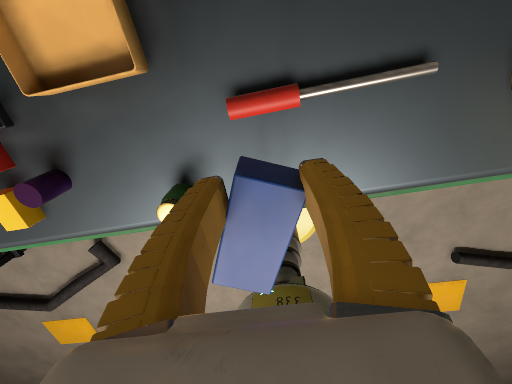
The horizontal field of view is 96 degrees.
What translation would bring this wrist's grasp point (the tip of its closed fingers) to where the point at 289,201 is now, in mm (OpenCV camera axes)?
(17, 9, -17)

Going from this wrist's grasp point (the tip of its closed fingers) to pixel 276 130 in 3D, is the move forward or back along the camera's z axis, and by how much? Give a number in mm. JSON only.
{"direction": "forward", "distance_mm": 297}

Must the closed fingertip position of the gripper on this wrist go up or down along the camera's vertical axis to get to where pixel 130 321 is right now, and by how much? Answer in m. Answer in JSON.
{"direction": "down", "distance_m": 0.041}

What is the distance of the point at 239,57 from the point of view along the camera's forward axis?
0.412m

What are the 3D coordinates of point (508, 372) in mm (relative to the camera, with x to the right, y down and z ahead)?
(2350, 1680, 2141)

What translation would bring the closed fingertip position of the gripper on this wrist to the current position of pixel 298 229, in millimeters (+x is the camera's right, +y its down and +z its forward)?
(221, 202, 1056)

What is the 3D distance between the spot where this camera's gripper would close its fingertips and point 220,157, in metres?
0.344

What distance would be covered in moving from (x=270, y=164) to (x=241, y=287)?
0.335ft

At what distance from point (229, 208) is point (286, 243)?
49 mm

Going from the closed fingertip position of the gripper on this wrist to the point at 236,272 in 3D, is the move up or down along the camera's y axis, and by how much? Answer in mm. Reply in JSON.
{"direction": "down", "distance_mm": 66}

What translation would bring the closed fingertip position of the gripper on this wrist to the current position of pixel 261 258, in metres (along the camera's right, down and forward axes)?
(-0.001, 0.053, 0.005)

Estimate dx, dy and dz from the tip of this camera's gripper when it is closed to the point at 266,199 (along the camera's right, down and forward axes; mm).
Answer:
(2, 8, -17)

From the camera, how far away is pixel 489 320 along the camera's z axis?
1.851m

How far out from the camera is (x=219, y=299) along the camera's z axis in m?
1.875

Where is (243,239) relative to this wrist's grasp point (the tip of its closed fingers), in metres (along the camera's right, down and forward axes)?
(-0.014, 0.037, -0.002)

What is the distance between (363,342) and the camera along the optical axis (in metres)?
0.040

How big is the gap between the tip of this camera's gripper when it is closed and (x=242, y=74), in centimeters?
33.4

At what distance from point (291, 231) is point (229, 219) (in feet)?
0.145

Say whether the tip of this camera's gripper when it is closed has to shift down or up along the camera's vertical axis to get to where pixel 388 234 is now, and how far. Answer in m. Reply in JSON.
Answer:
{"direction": "down", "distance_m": 0.017}

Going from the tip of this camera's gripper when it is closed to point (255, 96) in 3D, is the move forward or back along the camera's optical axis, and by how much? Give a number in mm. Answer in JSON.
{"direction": "forward", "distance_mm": 239}
